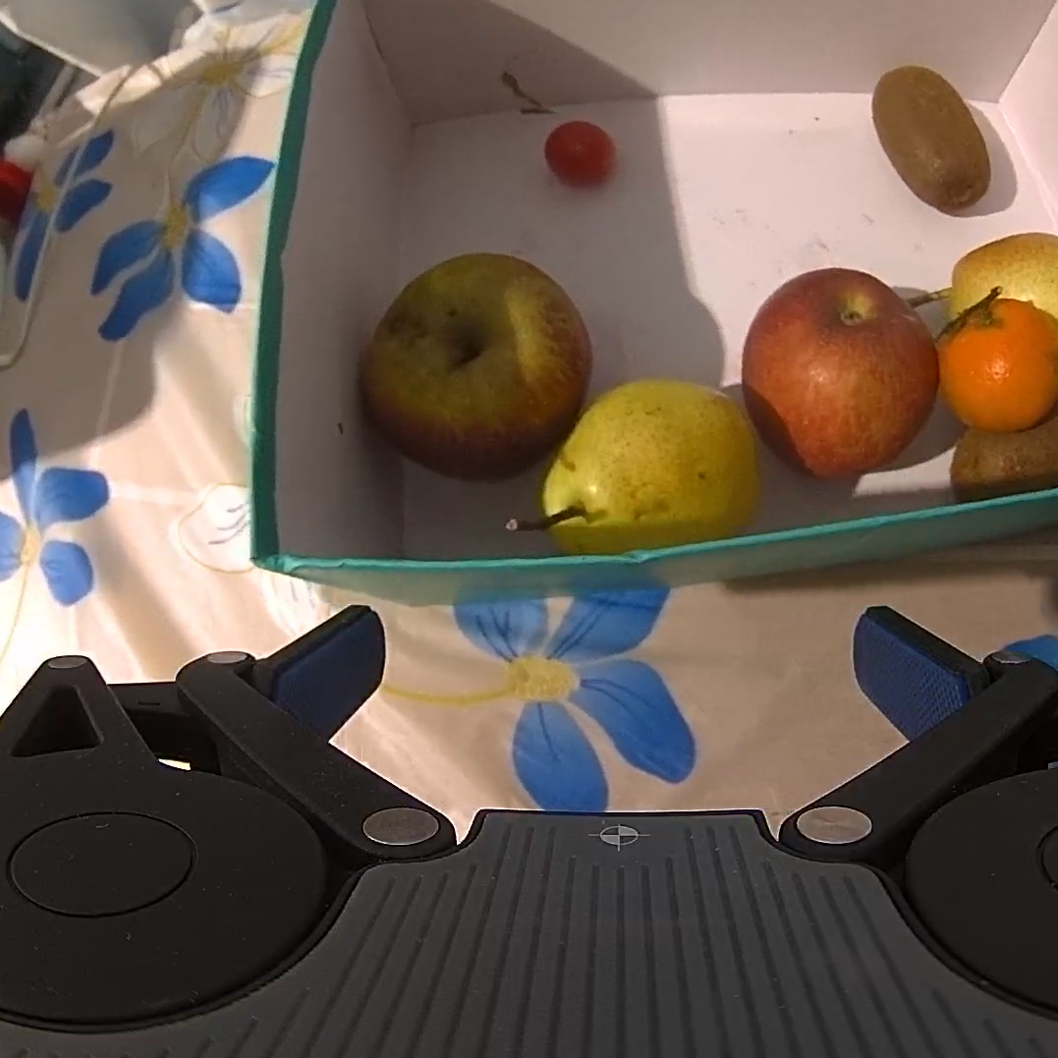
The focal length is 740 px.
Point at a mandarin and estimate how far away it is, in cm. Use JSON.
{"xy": [1002, 362], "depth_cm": 18.7}
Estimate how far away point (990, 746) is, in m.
0.071
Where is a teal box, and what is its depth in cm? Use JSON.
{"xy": [289, 258], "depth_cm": 16.5}
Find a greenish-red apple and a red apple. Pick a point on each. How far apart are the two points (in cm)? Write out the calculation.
Greenish-red apple: at (475, 362), depth ≈ 20.1 cm
Red apple: at (840, 370), depth ≈ 19.7 cm
Difference in the image plane ≈ 10.1 cm
Depth difference = 20.1 - 19.7 = 0.4 cm
Distance = √(difference in the image plane² + depth difference²) = √(10.1² + 0.4²) = 10.1 cm
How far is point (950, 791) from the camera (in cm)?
6.6
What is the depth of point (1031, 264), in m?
0.212
